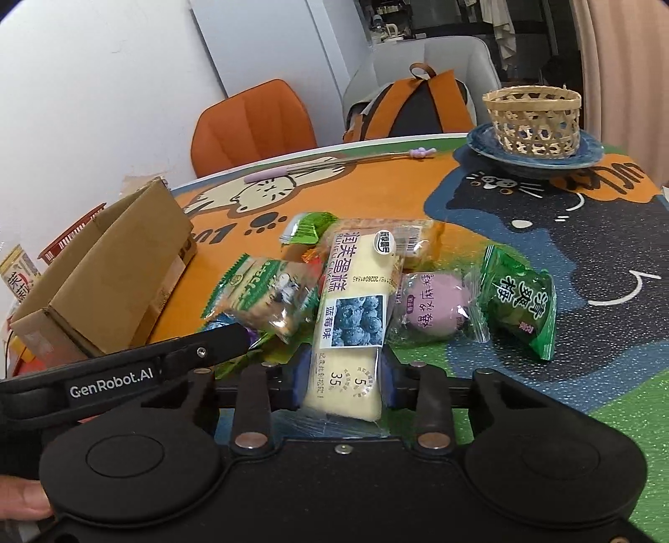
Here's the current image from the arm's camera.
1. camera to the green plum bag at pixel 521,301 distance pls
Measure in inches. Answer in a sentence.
The camera sees the green plum bag at pixel 521,301 at a depth of 5.4 in.
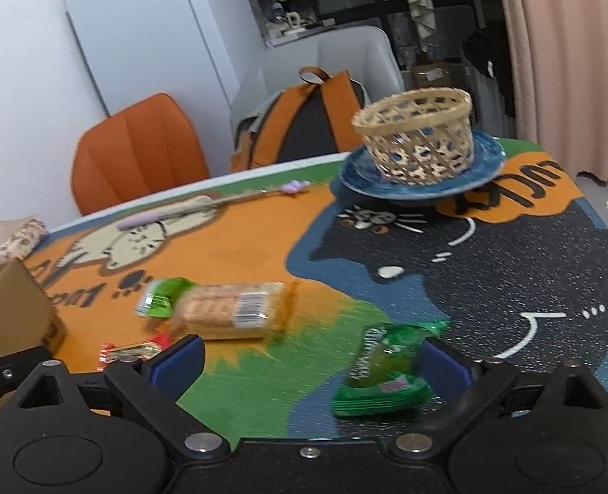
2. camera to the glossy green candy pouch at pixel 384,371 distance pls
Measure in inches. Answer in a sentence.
The camera sees the glossy green candy pouch at pixel 384,371 at a depth of 6.2 in.
